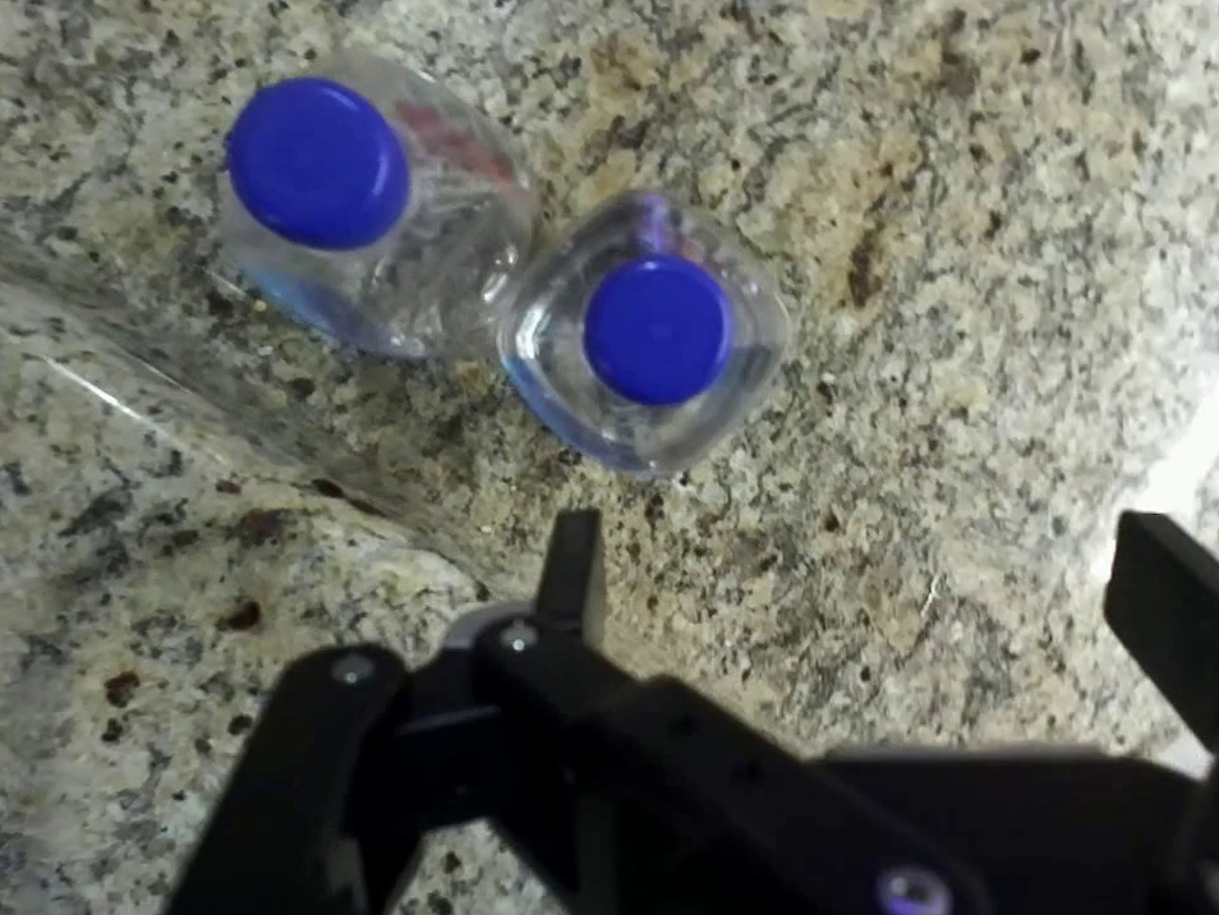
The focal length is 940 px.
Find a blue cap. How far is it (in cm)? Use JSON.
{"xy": [316, 153], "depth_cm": 16.9}
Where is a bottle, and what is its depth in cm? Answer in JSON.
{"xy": [645, 332], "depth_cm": 17.9}
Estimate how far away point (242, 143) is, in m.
0.167
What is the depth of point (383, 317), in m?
0.218
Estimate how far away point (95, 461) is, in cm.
23.3
